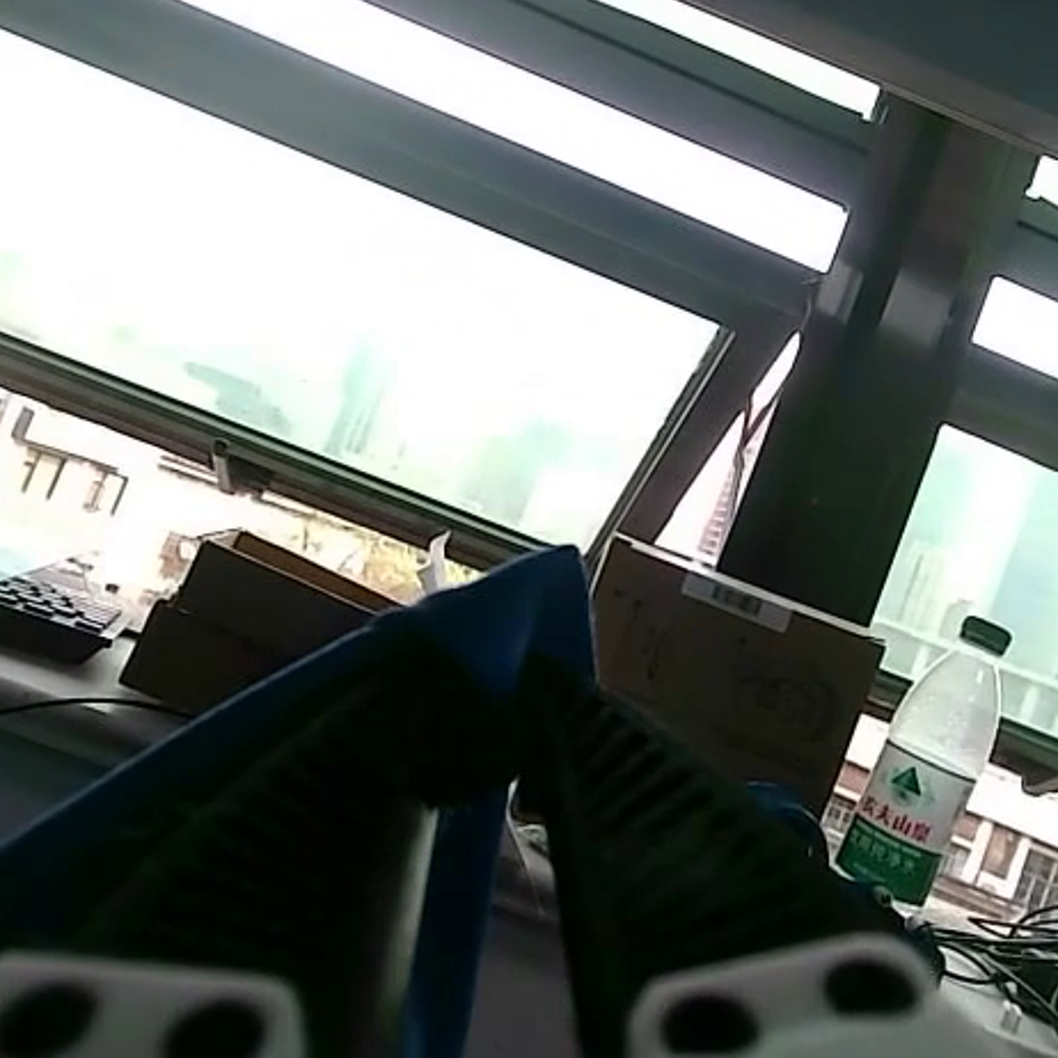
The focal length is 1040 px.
What's your best estimate of how long the bottle seen at (944, 724) is?
Options: 19.6 centimetres | 9.6 centimetres | 2.3 centimetres | 4.7 centimetres
19.6 centimetres
camera to the bottle seen at (944, 724) distance pls
Options: 42.9 centimetres | 120.2 centimetres | 25.6 centimetres | 71.8 centimetres
71.8 centimetres
